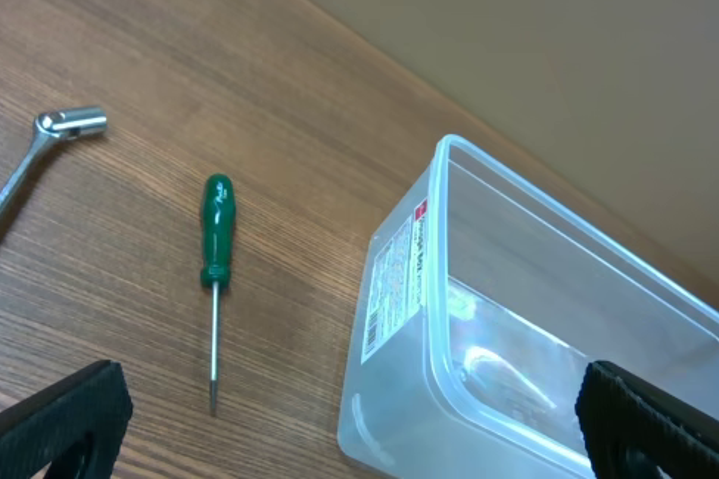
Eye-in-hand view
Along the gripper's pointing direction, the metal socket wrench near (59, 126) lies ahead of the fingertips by 17 cm.
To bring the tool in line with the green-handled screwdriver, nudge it left.
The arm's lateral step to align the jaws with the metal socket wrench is 16 cm to the left.
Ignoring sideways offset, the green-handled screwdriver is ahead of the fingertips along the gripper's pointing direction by 17 cm.
